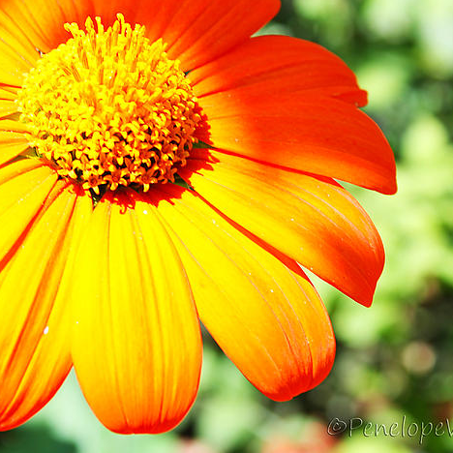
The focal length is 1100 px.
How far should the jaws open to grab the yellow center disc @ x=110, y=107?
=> 0.021 m
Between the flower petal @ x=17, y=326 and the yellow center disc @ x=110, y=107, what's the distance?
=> 0.030 m
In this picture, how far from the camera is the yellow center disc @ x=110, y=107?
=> 0.131 m
